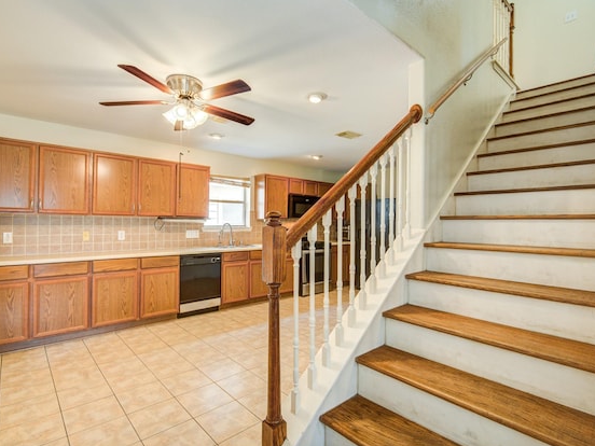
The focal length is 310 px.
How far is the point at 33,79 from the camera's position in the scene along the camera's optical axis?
240cm

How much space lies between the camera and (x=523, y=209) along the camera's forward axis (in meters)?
2.19

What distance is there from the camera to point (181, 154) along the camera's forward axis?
14.9ft

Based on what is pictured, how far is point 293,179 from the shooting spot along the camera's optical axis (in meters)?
5.80

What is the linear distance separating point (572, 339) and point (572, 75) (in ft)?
15.0

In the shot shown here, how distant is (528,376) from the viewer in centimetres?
131

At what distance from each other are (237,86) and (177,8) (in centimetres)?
52

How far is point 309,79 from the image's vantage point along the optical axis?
8.08 ft

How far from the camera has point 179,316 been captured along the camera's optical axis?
4061 millimetres

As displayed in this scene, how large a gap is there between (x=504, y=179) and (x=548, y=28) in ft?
12.0

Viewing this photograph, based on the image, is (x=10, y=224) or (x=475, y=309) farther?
(x=10, y=224)

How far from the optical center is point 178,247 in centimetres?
458

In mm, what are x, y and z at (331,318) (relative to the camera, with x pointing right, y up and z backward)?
(405, -1151, -3729)

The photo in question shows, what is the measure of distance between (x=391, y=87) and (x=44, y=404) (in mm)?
3574

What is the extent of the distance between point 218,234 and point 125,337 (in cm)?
213

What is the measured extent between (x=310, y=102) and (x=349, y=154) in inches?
97.3

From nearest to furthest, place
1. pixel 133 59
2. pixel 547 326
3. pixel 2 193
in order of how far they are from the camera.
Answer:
pixel 547 326
pixel 133 59
pixel 2 193

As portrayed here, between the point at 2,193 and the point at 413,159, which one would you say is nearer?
the point at 413,159

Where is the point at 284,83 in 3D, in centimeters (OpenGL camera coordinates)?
(-11, 115, -253)

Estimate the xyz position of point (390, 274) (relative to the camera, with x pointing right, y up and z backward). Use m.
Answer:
(0.57, -0.31, -1.90)

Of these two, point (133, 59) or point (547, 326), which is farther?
point (133, 59)

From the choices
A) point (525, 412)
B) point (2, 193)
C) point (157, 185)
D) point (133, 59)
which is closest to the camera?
point (525, 412)

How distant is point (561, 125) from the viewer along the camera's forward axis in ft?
9.29
